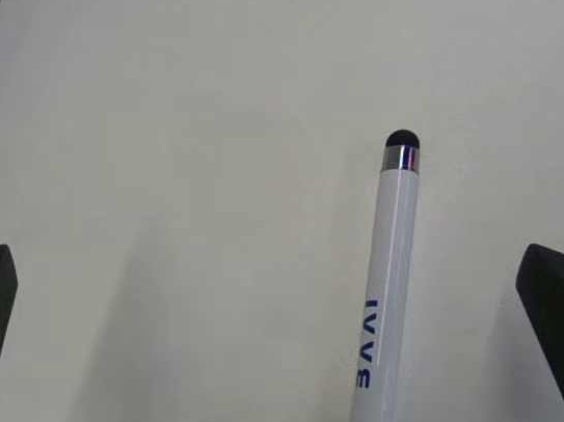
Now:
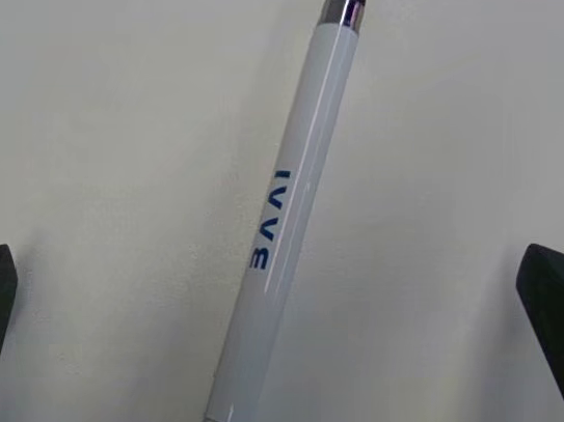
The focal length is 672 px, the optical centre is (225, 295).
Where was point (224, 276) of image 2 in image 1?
[337, 397]
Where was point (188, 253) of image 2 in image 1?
[304, 382]
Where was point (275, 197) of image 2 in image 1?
[368, 324]
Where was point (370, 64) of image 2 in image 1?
[433, 196]
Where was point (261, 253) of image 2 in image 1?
[363, 374]
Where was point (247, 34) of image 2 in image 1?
[324, 192]
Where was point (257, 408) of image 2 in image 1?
out of view
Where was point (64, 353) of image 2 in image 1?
out of view
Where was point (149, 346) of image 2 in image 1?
out of view
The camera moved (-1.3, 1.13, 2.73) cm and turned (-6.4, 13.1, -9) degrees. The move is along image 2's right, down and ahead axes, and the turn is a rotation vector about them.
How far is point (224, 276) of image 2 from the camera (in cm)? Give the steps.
Same point in image 1: (337, 397)
Lens distortion: small
With the camera's turn undone = (337, 397) rotated by (6.4, -13.1, 9) degrees = (171, 324)
Shift in x = 171 - 224 = -53 px
Pixels from centre = 171 - 225 = -54 px
Depth = (focal length · move right - pixels from centre · move ahead) / shift = (672 · (-1.3) - (-54) · 2.73) / (-53) = (-873.6 - (-147.42)) / (-53) = -726.18 / (-53) = 13.7 cm
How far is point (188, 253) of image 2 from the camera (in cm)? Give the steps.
Same point in image 1: (304, 382)
Lens distortion: small
With the camera's turn undone = (304, 382) rotated by (6.4, -13.1, 9) degrees = (142, 306)
Shift in y = 306 - 253 = 53 px
Pixels from centre = 306 - 295 = 11 px
Depth = (focal length · move down - pixels from centre · move ahead) / shift = (672 · 1.13 - 11 · 2.73) / 53 = (759.36 - 30.03) / 53 = 729.33 / 53 = 13.8 cm
